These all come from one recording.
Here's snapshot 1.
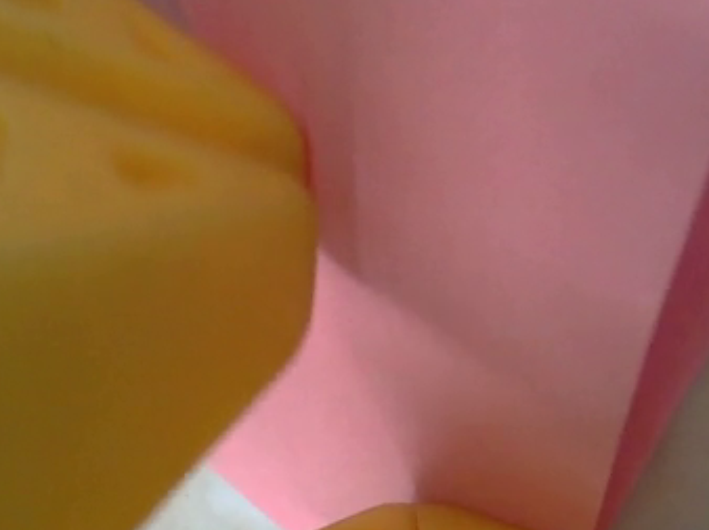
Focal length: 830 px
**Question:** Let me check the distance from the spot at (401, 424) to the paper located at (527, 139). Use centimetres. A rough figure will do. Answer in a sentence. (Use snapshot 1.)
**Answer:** The direct distance between the spot at (401, 424) and the paper located at (527, 139) works out to 4 cm.

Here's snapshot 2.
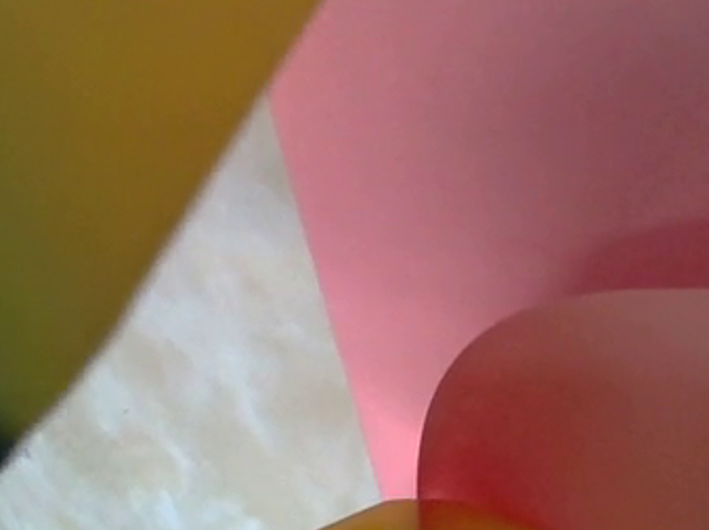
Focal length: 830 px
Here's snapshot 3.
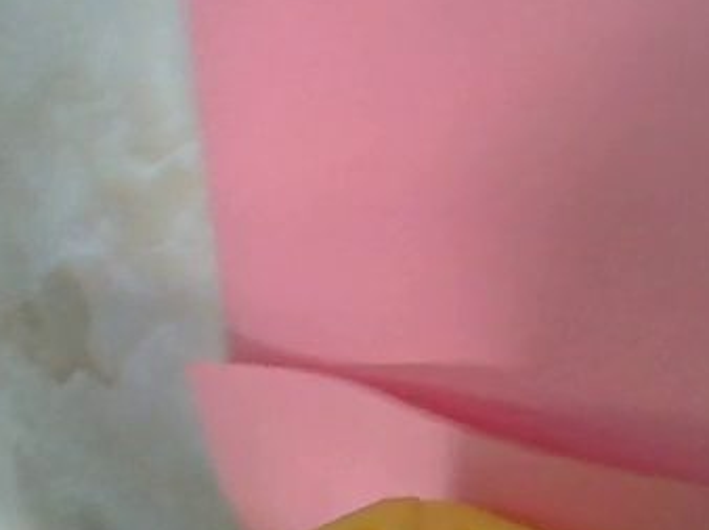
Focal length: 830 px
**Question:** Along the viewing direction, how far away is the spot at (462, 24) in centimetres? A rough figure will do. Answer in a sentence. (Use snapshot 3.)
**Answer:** The range from the camera to the spot at (462, 24) is 9 cm.

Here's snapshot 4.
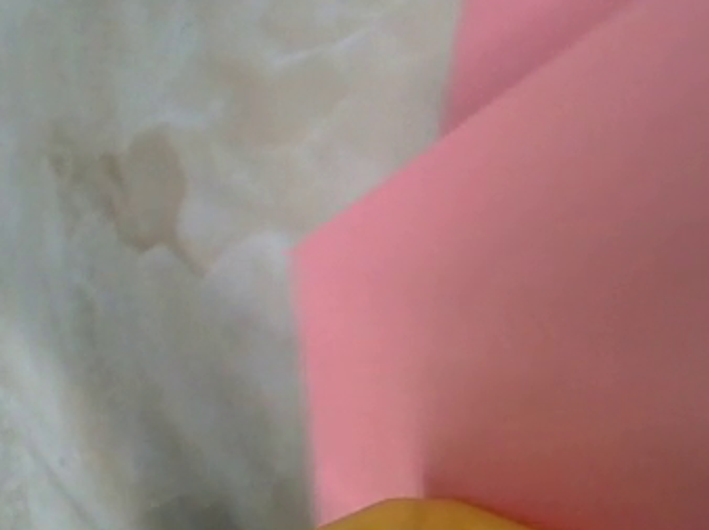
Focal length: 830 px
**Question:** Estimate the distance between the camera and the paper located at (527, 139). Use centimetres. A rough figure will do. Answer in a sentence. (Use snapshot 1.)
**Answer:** The estimated depth of the paper located at (527, 139) from the camera is 7 cm.

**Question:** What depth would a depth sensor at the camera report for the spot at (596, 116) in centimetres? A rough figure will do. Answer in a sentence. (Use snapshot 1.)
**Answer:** The z-distance from the camera to the spot at (596, 116) is 7 cm.

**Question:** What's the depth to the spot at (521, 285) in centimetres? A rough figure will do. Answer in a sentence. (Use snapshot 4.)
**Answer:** The distance between the lens and the spot at (521, 285) is 9 cm.

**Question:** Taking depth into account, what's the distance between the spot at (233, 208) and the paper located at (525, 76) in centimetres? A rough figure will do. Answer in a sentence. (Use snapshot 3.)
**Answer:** From the spot at (233, 208) to the paper located at (525, 76) it is 6 cm.

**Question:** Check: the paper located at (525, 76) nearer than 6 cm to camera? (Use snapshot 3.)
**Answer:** No.

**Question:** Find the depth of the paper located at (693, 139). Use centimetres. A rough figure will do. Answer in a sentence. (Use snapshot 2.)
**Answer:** From where the picture was taken, the paper located at (693, 139) is about 7 cm away.

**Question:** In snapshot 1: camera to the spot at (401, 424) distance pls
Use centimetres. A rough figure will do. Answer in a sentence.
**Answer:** From the lens, the spot at (401, 424) is about 9 cm away.

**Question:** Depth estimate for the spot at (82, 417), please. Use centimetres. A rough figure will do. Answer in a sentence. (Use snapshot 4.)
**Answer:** The estimated depth of the spot at (82, 417) from the camera is 24 cm.

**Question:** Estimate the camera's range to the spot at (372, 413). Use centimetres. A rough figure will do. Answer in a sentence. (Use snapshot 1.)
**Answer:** The distance between the lens and the spot at (372, 413) is 10 cm.

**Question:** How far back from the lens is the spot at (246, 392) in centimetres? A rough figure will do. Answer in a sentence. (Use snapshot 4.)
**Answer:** The camera is separated from the spot at (246, 392) by 15 cm.

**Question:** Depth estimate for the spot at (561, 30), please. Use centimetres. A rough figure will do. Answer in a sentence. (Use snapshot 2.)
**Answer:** In camera coordinates, the spot at (561, 30) has a depth of 8 cm.

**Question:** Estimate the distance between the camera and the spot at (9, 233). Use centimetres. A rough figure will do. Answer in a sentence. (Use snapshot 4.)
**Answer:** The spot at (9, 233) sits 26 cm from the camera.

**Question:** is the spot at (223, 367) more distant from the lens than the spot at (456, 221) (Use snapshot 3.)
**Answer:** Yes.

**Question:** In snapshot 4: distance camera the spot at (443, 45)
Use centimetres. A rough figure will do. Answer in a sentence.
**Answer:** The camera is separated from the spot at (443, 45) by 10 cm.

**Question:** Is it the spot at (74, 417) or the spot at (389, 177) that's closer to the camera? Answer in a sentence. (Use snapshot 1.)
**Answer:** Weighing the spot at (74, 417) against the spot at (389, 177) for camera distance, the nearer is the spot at (74, 417).

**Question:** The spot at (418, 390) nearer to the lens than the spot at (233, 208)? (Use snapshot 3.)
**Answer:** Yes.

